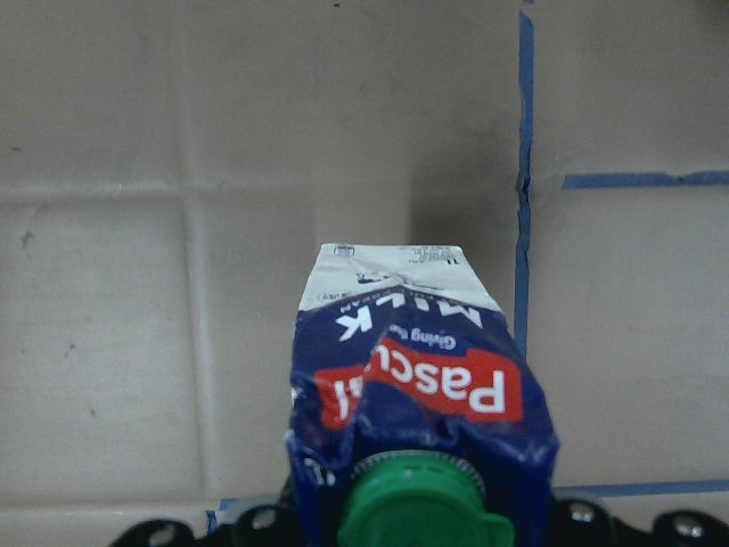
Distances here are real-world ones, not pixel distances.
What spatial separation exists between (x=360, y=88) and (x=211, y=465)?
300 millimetres

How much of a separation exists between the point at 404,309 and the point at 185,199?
265 mm

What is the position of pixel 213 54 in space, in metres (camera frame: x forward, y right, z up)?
(0.356, -0.107, 0.146)

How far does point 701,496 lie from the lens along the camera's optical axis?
417mm

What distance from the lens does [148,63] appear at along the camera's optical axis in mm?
355

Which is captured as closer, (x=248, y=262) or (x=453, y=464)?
(x=453, y=464)

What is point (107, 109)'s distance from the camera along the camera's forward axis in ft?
1.179

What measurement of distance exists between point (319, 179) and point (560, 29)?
0.195m

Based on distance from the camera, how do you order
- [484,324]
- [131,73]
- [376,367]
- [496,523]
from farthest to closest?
[131,73], [484,324], [376,367], [496,523]

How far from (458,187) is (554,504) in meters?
0.279

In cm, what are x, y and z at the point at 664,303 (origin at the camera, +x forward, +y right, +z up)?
(39.2, 21.8, -2.5)

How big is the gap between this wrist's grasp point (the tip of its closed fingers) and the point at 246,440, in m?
0.271

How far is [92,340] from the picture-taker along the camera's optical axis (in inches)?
15.13

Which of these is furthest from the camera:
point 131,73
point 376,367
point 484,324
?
point 131,73

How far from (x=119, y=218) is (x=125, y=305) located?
63mm

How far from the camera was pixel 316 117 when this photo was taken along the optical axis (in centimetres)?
36.4

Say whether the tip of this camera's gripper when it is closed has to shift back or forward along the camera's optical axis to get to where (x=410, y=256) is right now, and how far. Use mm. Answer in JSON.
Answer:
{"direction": "forward", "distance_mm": 94}

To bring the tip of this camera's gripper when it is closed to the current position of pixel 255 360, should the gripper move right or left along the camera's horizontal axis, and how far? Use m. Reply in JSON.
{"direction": "left", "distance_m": 0.097}

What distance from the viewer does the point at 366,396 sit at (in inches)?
4.69

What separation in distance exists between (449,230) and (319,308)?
221 mm

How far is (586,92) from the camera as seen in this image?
366 millimetres

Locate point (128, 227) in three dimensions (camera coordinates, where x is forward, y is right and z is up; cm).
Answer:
(37.2, -17.2, 3.0)

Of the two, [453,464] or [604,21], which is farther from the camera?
[604,21]

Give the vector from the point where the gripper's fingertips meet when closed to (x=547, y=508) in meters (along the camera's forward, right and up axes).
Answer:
(-0.045, 0.028, 0.008)

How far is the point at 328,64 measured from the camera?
0.359 m

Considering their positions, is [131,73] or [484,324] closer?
[484,324]

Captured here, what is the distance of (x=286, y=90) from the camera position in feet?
1.183
